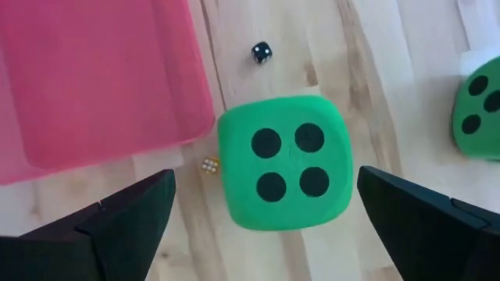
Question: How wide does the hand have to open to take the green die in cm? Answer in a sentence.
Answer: The width across the green die works out to 7.6 cm.

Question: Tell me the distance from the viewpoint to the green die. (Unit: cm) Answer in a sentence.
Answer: The z-distance from the camera to the green die is 14.6 cm.

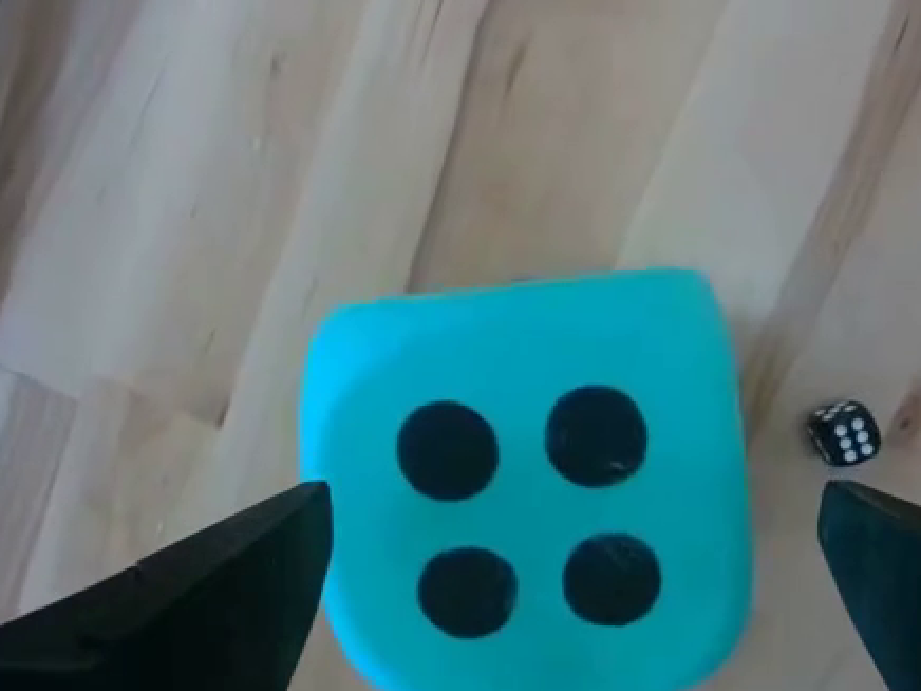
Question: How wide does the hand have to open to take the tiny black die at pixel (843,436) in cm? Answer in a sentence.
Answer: The width across the tiny black die at pixel (843,436) works out to 1.6 cm.

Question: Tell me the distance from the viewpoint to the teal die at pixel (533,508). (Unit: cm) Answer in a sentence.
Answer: The z-distance from the camera to the teal die at pixel (533,508) is 11.7 cm.

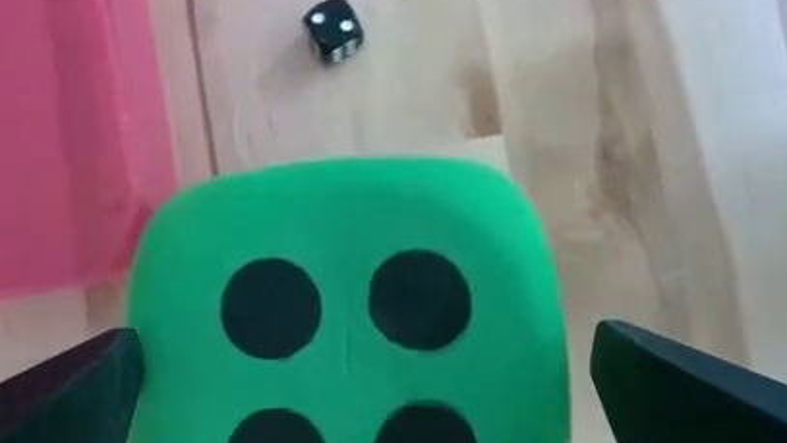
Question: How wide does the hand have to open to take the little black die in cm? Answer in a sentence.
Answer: The width across the little black die works out to 1.4 cm.

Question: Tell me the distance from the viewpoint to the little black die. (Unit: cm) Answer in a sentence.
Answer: The z-distance from the camera to the little black die is 17.7 cm.

